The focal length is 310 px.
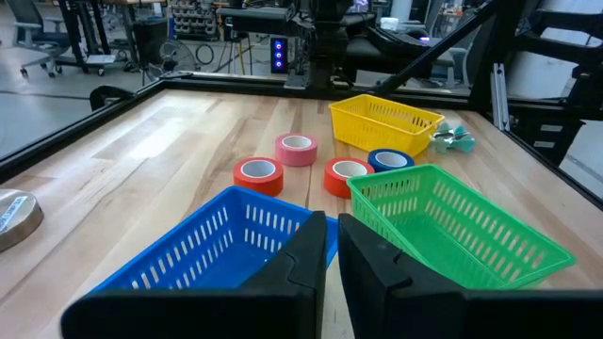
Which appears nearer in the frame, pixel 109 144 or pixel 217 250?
pixel 217 250

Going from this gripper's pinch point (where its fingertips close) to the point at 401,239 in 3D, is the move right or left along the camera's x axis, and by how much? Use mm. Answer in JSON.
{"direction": "right", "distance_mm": 65}

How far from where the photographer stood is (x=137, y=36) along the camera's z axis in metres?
3.04

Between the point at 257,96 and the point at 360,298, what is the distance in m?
0.70

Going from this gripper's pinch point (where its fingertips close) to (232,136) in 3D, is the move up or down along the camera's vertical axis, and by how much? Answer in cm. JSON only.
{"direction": "up", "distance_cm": 8.3}

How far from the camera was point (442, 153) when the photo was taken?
51.9 centimetres

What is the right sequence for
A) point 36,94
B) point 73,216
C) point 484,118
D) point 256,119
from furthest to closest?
1. point 36,94
2. point 484,118
3. point 256,119
4. point 73,216

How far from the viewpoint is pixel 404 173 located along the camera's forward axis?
0.33 meters

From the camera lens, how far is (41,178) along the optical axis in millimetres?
379

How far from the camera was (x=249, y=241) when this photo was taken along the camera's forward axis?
0.29 meters

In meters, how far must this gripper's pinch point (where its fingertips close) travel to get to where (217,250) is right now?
0.19

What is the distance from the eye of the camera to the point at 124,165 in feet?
1.39

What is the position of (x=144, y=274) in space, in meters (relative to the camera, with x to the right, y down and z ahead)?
(-0.109, 0.069, 0.207)

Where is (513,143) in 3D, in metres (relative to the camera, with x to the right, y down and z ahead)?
(0.401, -0.056, 0.578)

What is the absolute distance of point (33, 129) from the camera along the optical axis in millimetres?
2260

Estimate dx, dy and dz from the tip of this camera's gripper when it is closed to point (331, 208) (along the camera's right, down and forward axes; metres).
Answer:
(0.022, 0.023, 0.256)

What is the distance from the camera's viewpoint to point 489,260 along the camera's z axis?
28.1cm

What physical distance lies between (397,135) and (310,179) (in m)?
0.15

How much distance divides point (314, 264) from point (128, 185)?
383mm

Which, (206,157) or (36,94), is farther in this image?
(36,94)

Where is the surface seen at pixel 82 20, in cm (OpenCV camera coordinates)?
(-235.6, -162.5, 321.0)

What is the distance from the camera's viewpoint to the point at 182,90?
745 millimetres

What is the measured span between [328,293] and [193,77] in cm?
69.0

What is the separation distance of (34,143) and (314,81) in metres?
0.51

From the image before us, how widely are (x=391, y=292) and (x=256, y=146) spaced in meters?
0.46

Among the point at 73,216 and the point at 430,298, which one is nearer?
the point at 430,298

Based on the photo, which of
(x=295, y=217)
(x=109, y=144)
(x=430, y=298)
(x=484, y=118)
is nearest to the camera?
(x=430, y=298)
